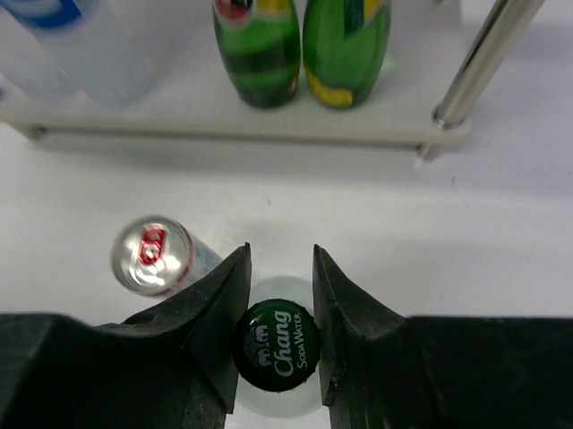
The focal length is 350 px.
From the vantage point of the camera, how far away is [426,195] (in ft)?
1.197

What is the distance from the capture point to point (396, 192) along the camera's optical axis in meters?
0.367

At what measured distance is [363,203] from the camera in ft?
1.200

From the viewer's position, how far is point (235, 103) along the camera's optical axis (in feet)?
1.111

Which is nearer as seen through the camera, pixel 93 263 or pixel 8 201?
pixel 93 263

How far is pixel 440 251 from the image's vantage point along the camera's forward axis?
0.345 metres

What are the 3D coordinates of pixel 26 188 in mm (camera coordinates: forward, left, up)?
(395, 303, 28)

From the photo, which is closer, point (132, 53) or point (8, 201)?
point (132, 53)

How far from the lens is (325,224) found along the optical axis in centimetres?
36.1

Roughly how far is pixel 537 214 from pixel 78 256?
1.553 ft

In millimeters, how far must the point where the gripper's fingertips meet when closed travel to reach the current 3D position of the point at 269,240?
210

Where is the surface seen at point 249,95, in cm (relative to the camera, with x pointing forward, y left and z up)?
(31.6, 4.0, 10.6)

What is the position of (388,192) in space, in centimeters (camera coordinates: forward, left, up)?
(36.8, -9.8, 2.1)

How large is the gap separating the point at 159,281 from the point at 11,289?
0.824ft

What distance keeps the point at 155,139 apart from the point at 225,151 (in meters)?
0.085

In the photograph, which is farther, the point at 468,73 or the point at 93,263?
the point at 93,263

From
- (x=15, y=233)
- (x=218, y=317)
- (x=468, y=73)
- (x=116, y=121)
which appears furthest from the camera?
(x=15, y=233)

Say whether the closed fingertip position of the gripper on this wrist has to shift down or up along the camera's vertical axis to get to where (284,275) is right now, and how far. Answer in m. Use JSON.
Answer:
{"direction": "down", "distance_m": 0.043}

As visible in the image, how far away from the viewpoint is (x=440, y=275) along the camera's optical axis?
13.28 inches

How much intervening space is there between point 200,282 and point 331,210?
272 millimetres

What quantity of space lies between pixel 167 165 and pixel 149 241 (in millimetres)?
191

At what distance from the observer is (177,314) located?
0.078 meters

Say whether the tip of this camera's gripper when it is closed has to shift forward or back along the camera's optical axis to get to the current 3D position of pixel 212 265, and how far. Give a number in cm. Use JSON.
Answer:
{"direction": "forward", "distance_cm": 12.6}

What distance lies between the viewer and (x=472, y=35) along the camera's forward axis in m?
0.430

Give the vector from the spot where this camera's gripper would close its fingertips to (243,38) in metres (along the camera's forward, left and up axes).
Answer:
(0.103, 0.031, 0.144)

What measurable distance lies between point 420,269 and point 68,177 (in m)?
0.394

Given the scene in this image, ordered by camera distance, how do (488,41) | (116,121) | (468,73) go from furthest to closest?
(116,121) → (468,73) → (488,41)
